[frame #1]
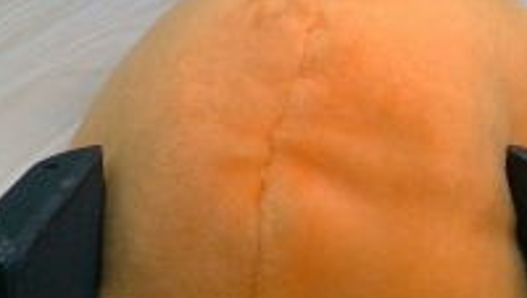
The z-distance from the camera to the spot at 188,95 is 91 mm.
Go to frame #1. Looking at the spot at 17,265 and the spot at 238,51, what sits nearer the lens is the spot at 17,265.
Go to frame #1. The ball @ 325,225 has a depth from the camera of 80 mm.
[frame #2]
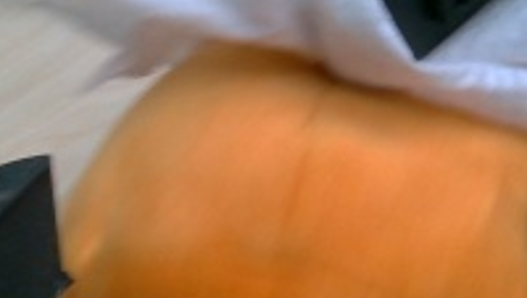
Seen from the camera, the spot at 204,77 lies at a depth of 112 mm.
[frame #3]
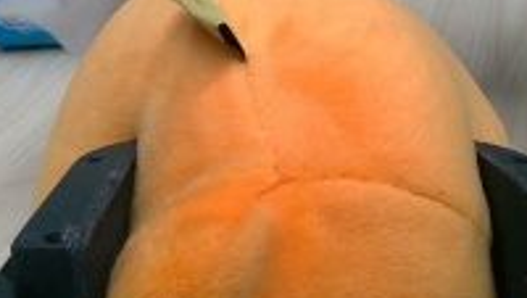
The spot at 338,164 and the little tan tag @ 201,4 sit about 35 mm from each other.
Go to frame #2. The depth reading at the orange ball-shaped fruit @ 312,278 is 90 mm.
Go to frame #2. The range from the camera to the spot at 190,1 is 100 mm.
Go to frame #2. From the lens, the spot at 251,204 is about 96 mm away.
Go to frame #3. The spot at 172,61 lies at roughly 93 mm from the camera.
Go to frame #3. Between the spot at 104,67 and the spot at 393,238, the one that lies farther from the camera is the spot at 104,67.
